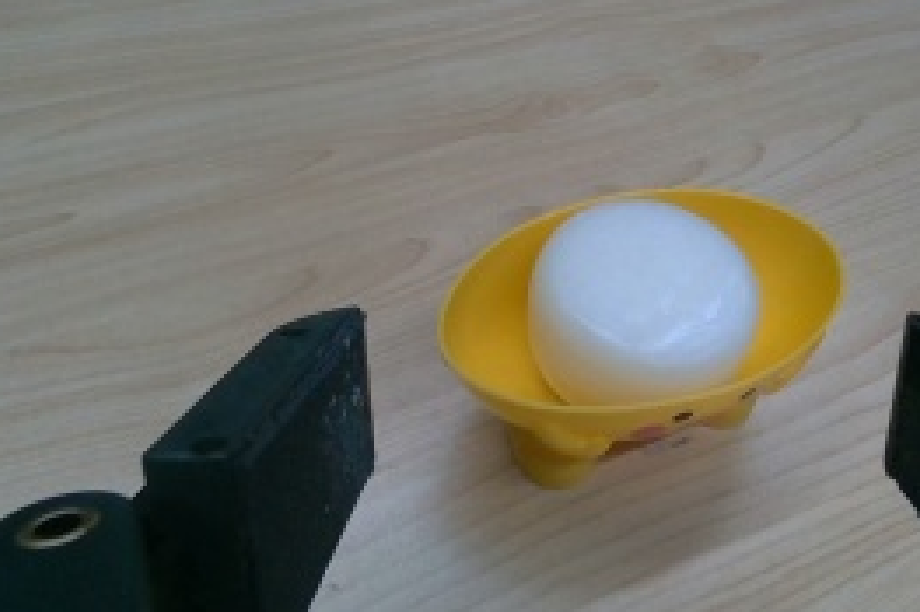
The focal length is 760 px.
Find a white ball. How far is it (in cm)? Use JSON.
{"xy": [641, 281], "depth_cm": 20.7}
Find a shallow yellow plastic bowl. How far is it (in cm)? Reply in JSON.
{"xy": [564, 435], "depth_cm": 20.3}
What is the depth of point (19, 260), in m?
0.27
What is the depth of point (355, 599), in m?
0.21
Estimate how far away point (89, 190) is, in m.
0.29
